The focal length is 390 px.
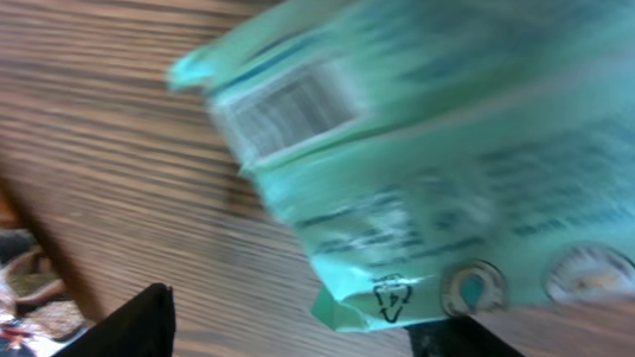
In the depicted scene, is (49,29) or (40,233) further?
(40,233)

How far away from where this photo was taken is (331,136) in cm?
7.8

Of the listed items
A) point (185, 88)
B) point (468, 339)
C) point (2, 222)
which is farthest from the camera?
point (2, 222)

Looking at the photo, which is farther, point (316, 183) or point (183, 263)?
point (183, 263)

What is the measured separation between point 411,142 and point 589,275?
0.040m

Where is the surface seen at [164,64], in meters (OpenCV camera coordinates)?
(-0.038, -0.028, 0.093)

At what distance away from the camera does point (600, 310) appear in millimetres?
96

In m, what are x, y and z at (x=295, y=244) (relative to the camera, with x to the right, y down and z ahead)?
(-0.006, 0.019, 0.109)

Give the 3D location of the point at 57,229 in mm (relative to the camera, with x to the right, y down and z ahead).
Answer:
(-93, 18, 132)

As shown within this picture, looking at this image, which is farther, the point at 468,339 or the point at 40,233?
the point at 40,233

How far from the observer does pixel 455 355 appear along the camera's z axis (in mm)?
71

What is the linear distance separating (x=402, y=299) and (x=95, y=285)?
0.119m

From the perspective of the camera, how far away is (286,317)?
0.124m

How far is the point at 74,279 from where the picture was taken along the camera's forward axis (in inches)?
5.65

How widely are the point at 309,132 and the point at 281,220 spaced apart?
0.036m

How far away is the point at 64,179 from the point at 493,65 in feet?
0.412

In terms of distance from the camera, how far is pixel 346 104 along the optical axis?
2.98 inches

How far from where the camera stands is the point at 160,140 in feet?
0.340

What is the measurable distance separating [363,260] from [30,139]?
109 millimetres

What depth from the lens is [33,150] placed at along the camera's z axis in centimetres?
11.7

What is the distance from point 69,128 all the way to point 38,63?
20 mm

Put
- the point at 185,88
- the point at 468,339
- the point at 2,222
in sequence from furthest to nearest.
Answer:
the point at 2,222 → the point at 185,88 → the point at 468,339

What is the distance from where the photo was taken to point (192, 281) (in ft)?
0.417
